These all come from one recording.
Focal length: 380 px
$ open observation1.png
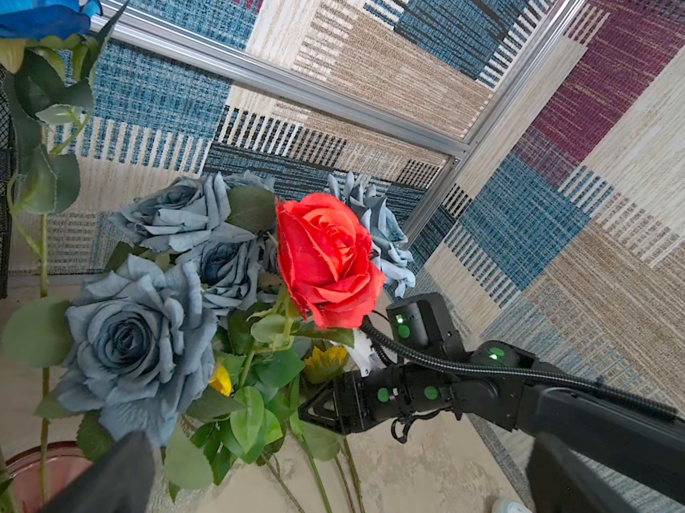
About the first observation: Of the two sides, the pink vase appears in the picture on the left.
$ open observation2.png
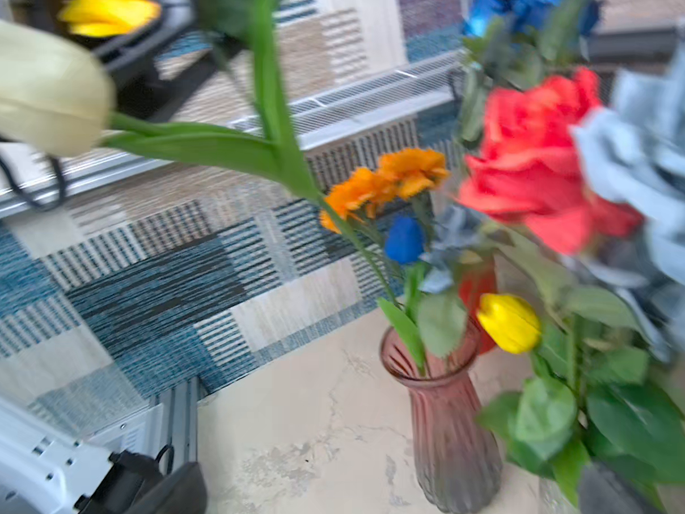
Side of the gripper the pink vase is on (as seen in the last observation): right
